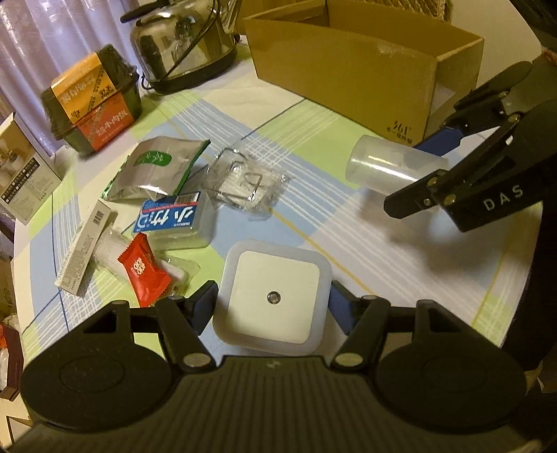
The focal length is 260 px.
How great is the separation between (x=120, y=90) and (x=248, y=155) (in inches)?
11.64

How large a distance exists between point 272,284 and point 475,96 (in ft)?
0.653

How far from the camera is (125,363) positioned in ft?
0.170

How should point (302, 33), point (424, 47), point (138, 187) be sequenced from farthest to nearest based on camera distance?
point (424, 47)
point (302, 33)
point (138, 187)

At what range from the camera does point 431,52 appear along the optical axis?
12.19 inches

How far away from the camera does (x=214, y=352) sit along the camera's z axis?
0.191 metres

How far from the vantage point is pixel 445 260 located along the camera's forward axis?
20.2 centimetres

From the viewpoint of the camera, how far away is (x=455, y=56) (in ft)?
0.586

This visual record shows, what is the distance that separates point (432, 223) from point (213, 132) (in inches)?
12.60

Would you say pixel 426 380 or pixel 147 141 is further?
pixel 147 141

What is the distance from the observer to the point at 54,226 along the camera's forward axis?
0.332m

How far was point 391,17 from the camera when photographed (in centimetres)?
31.7

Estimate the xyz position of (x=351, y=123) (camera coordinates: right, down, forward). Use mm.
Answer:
(109, -136, 328)

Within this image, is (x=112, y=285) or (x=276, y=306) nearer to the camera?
(x=276, y=306)

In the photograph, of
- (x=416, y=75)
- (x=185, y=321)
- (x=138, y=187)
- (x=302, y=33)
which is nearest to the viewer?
(x=185, y=321)

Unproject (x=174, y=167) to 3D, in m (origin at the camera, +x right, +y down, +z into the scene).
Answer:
(-0.103, -0.057, 0.254)

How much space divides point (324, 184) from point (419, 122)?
0.130 metres

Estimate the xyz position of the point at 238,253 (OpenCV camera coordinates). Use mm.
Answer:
(-19, 18, 146)

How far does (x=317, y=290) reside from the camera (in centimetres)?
14.1

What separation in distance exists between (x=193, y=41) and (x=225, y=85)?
0.115 m

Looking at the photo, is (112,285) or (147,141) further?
(147,141)

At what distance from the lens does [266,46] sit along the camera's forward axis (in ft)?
1.149

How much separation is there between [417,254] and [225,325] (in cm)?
18.1
